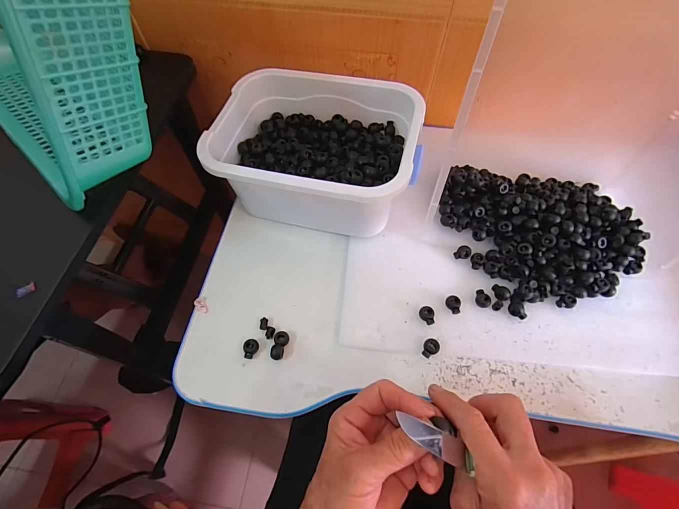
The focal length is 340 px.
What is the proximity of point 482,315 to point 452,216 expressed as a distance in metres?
0.138

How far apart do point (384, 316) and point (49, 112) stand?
1.218ft

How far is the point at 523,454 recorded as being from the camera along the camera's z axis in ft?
0.728

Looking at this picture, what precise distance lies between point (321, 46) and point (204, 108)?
0.232 meters

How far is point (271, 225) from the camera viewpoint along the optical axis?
48.4 cm

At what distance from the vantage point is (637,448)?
653 millimetres

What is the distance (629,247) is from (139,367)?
2.618 feet

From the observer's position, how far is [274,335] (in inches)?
15.92

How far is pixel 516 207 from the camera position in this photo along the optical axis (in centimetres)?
44.3

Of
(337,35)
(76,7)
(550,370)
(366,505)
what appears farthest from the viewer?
(337,35)

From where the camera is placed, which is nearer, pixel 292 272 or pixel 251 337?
pixel 251 337

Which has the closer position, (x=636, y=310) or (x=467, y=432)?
(x=467, y=432)

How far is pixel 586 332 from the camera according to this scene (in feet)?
1.332

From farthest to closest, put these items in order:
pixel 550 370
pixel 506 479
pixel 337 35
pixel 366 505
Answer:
pixel 337 35 > pixel 550 370 > pixel 366 505 > pixel 506 479

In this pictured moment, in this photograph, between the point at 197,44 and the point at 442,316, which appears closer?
the point at 442,316

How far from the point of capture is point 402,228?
468 millimetres

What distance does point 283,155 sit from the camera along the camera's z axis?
0.448 m

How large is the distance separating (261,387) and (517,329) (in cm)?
30.9

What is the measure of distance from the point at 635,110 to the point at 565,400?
0.362 meters

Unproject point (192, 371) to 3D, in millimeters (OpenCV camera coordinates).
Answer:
(-171, 136, 392)

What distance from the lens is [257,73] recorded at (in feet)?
1.474

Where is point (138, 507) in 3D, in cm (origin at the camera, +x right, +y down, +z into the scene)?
(-37.8, 47.8, 63.6)

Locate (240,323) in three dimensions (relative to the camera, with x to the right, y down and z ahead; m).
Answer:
(-0.122, 0.085, 0.414)
